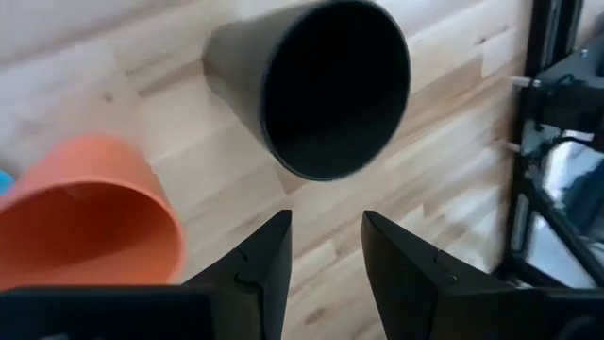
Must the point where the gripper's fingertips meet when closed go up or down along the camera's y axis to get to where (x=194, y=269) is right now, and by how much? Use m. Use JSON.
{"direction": "down", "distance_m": 0.071}

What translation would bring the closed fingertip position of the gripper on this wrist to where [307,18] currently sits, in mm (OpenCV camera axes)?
(-9, -75, 1)

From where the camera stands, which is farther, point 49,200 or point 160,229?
point 49,200

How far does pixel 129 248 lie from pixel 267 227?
13.4 centimetres

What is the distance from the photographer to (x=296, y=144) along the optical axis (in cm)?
17.2

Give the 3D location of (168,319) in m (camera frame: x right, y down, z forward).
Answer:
(-0.016, 0.017, 0.035)

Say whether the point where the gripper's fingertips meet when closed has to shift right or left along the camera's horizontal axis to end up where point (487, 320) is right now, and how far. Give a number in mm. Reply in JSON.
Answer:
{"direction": "right", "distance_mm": 18}

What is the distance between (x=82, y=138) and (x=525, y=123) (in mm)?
526

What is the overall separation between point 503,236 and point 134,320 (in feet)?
2.362

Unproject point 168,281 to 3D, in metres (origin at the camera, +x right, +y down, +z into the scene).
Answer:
(-0.068, 0.055, 0.153)

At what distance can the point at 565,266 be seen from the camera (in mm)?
599

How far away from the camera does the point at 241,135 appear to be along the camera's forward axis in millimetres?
253

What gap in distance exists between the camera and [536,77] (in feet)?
1.320

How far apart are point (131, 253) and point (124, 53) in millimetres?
125

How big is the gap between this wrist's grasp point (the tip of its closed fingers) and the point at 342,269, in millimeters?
302

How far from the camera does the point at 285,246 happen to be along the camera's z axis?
0.083 meters

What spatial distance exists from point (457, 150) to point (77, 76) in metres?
0.417

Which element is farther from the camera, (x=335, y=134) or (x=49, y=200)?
(x=49, y=200)

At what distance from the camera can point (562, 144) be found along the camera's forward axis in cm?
48.2

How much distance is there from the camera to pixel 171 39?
7.99 inches

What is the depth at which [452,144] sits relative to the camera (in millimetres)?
403

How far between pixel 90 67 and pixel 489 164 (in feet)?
1.676

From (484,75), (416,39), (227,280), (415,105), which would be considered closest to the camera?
(227,280)

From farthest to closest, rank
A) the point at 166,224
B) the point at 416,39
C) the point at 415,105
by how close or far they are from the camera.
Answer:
the point at 415,105 > the point at 416,39 > the point at 166,224

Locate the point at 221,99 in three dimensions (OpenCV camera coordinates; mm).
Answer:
(-63, -56, 234)

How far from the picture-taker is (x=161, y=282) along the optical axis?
0.154 meters
